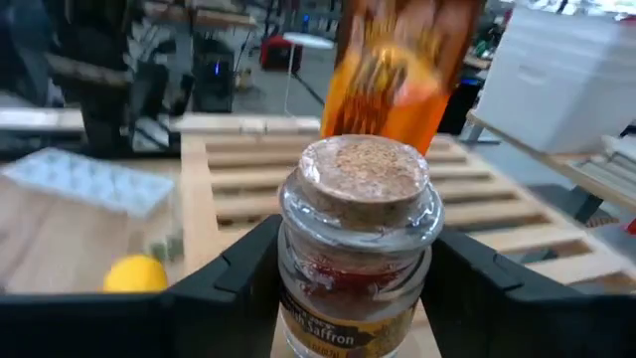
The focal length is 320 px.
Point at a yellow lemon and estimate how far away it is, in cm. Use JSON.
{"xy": [135, 274], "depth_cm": 26.3}
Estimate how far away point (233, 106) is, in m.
2.83
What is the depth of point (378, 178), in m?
0.07
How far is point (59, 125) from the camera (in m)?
0.50
